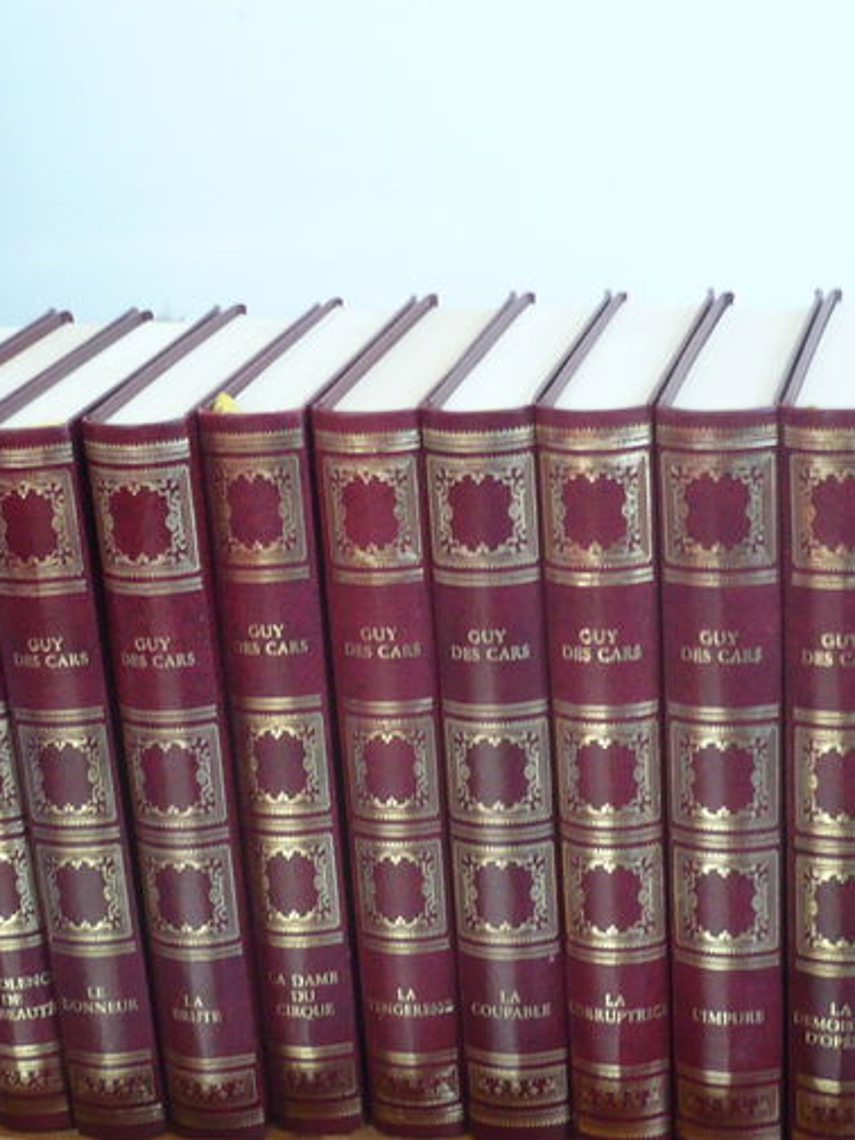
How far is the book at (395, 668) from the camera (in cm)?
64.7
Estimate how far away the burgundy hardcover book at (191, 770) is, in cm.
65.2
